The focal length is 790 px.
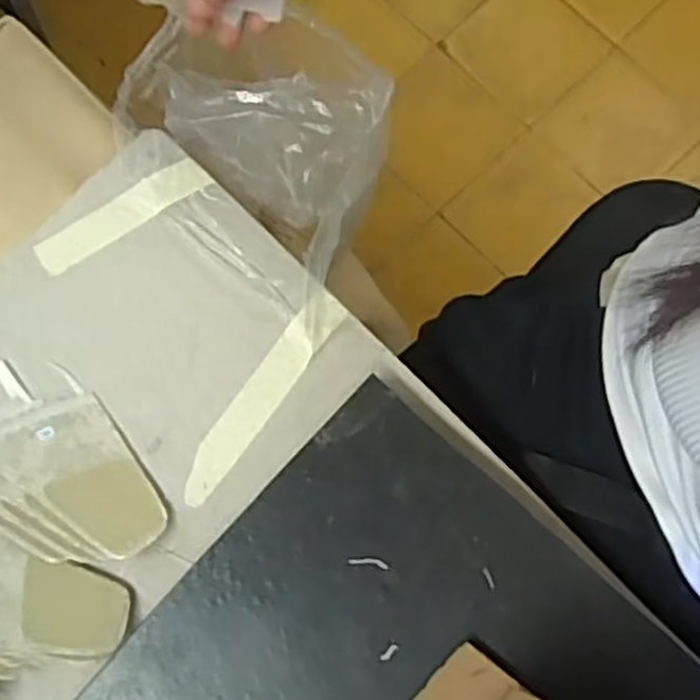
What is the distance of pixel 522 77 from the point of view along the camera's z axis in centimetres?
129.9

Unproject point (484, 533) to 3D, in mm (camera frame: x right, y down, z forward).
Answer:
(62, 85, 360)

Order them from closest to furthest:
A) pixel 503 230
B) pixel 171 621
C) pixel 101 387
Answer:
pixel 171 621, pixel 101 387, pixel 503 230

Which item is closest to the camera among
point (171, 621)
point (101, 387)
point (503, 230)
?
point (171, 621)

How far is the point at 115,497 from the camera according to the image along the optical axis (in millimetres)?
374

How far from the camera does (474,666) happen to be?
337 millimetres

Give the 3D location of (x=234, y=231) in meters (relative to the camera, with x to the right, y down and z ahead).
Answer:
(-0.061, -0.061, 0.413)

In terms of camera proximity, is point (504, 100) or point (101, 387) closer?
point (101, 387)

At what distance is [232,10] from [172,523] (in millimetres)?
276

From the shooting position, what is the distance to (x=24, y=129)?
423 millimetres

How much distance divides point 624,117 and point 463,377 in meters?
0.942

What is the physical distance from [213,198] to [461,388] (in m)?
0.181

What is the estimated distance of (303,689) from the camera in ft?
1.133

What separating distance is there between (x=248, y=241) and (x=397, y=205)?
80.2cm

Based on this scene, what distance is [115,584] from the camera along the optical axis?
1.212 ft

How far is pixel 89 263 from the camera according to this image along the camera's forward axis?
16.16 inches

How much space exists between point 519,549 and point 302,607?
0.103 m

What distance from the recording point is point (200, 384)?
15.65 inches

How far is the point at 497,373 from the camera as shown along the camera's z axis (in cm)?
46.1

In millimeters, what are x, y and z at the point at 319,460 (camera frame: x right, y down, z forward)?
(-15, 52, 366)

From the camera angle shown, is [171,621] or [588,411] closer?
[171,621]

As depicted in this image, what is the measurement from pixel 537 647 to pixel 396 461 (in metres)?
0.104

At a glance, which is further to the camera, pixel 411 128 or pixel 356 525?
pixel 411 128
